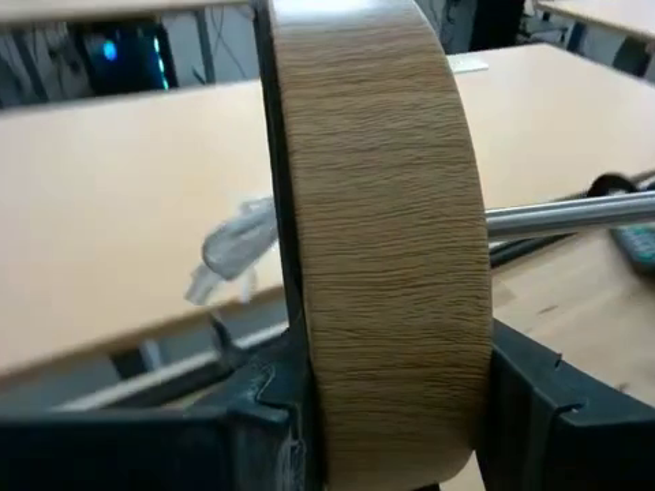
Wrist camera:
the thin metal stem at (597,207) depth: 6 inches
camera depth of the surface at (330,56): 3 inches
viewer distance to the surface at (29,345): 21 inches
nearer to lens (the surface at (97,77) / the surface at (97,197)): The surface at (97,197)
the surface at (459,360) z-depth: 3 inches
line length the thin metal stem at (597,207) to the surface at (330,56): 5 inches
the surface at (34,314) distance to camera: 23 inches
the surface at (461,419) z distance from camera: 3 inches
